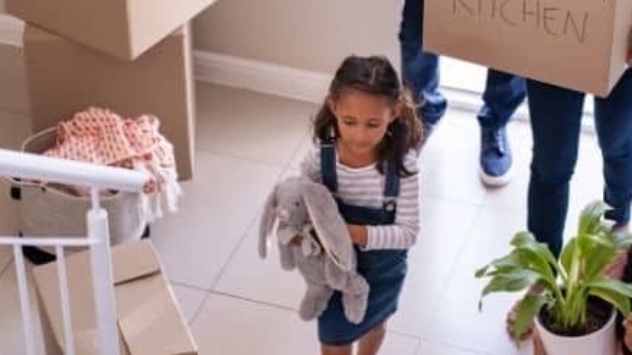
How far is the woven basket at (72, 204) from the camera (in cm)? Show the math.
Edges: (56, 127), (82, 237)
Physical size ≈ 25.0 cm
Apparent size = √((82 - 56)² + (237 - 127)²) = 113 px
Focal length ≈ 1260 px
Distance = focal length · physical size / apparent size = 1260 · 25.0 / 113 = 278.8 cm
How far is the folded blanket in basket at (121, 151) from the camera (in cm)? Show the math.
Edges: (58, 124), (178, 204)
Physical size ≈ 33.1 cm
Apparent size = √((178 - 58)² + (204 - 124)²) = 144 px
Distance = focal length · physical size / apparent size = 1260 · 33.1 / 144 = 289.6 cm
